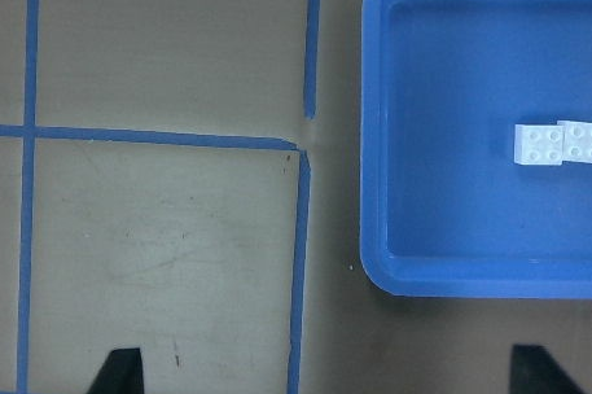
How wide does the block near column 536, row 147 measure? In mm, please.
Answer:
about 36 mm
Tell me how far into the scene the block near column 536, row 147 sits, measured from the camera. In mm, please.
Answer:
about 482 mm
